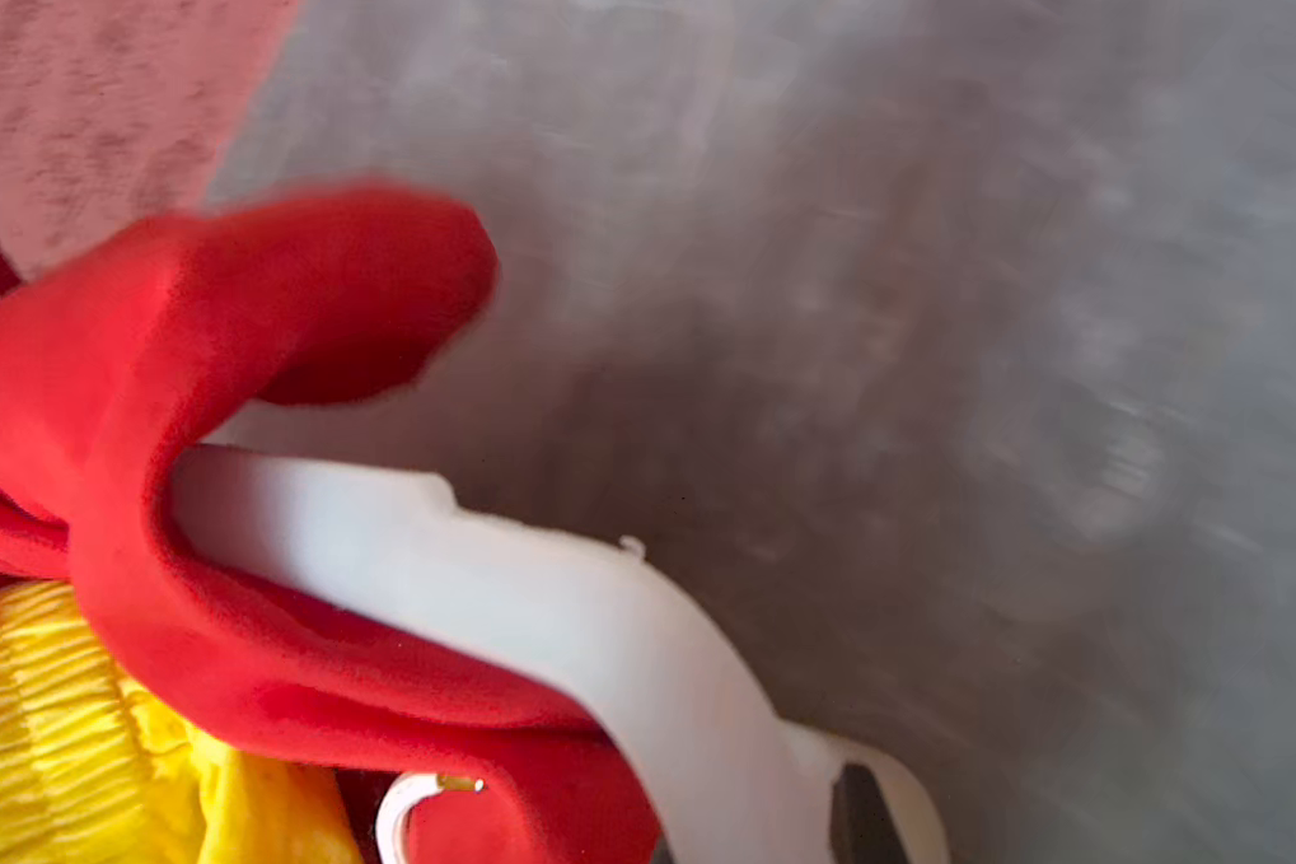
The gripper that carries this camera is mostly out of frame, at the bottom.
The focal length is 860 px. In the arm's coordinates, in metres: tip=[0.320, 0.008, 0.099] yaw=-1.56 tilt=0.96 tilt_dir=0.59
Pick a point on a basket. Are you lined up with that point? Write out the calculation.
Basket: at (481, 565)
Spot straight below the gripper: (1029, 730)
Gap right in the image ≈ -0.013 m
Gap up in the image ≈ 0.025 m
Image right, in the arm's axes = (cos(yaw), sin(yaw)) = (cos(-1.56), sin(-1.56)) = (0.011, -1.000)
Image up, in the arm's axes = (-sin(yaw), cos(yaw)) = (1.000, 0.011)
Move = gap right · image right + gap up · image up = -0.013 · (0.011, -1.000) + 0.025 · (1.000, 0.011) = (0.025, 0.013) m
New position = tip + move = (0.320, 0.008) + (0.025, 0.013) = (0.345, 0.021) m
Distance to move = √(0.025² + 0.013²) = 0.028 m
Lined up (within 0.02 m)? 0.028 ≥ 0.02, so no
